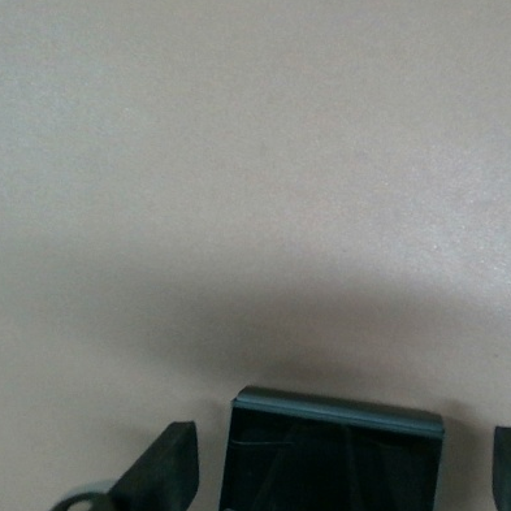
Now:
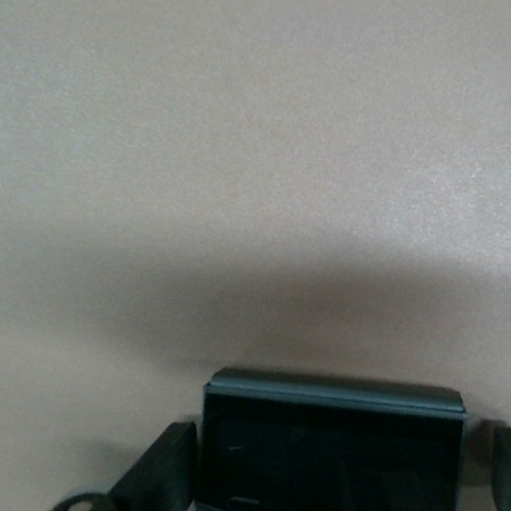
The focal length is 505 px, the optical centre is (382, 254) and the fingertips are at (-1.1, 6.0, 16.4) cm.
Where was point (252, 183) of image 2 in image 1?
[255, 207]
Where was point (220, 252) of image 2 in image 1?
[226, 272]
